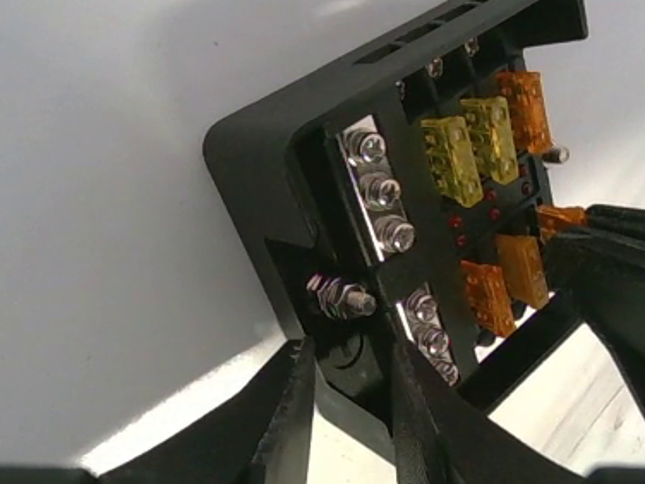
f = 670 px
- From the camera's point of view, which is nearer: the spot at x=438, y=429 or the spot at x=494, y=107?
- The spot at x=438, y=429
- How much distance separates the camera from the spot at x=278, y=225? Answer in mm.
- 129mm
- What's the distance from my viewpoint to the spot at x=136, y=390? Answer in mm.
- 141mm
